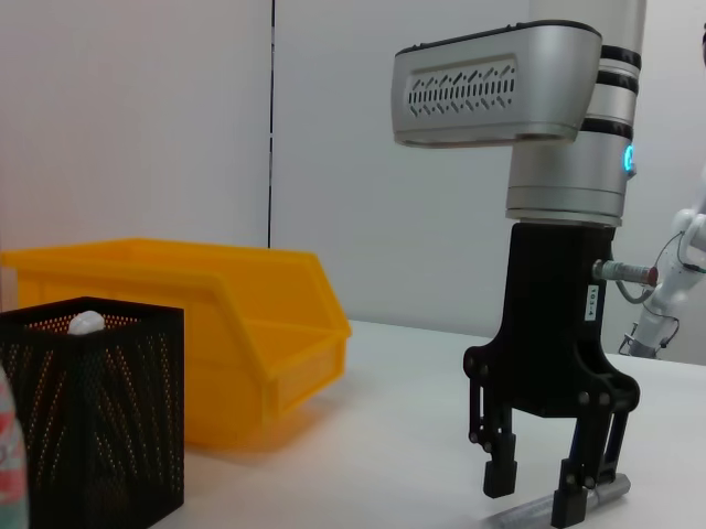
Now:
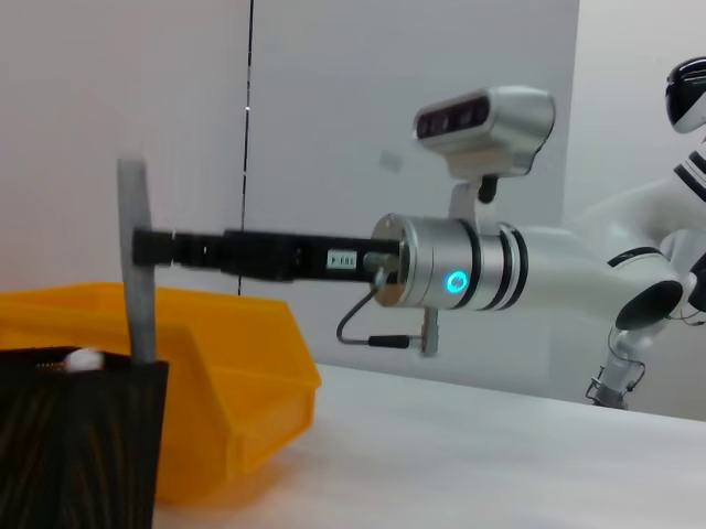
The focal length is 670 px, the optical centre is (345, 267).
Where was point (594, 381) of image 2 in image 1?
[627, 338]
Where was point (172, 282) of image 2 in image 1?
[204, 238]
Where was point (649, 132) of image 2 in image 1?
[685, 82]
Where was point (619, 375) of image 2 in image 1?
[653, 331]
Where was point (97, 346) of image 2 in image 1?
[131, 297]
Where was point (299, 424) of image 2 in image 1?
[331, 373]
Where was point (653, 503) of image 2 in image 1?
[685, 446]
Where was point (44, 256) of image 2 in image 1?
[79, 213]
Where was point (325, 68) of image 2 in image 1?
[351, 20]
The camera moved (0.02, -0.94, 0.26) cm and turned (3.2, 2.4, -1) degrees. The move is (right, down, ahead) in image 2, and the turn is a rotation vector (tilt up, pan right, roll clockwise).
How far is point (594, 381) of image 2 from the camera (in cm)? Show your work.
In image 1: (627, 338)
Lens distortion: small
With the camera's turn undone = (627, 338) rotated by (-3.2, -2.4, 1) degrees = (595, 379)
Parallax in y = 379 − 381 = -2 px, too small to triangulate
Estimated depth ≈ 202.8 cm
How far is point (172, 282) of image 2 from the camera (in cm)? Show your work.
In image 1: (204, 238)
Lens distortion: small
With the camera's turn undone = (204, 238) rotated by (-3.2, -2.4, 1) degrees = (175, 273)
Parallax in y = 273 − 282 = -9 px, too small to triangulate
Estimated depth ≈ 76.6 cm
